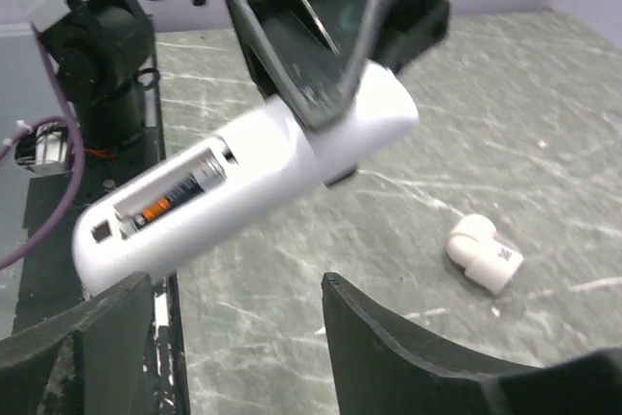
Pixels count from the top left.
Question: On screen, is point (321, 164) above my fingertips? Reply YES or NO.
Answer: YES

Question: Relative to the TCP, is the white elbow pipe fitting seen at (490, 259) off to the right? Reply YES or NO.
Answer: YES

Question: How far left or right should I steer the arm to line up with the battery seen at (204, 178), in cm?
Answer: left: 1.1

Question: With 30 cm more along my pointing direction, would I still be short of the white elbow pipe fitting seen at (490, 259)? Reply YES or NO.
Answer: NO

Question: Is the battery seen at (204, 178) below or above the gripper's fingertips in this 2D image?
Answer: above

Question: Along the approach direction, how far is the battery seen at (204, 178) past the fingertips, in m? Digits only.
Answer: 0.030

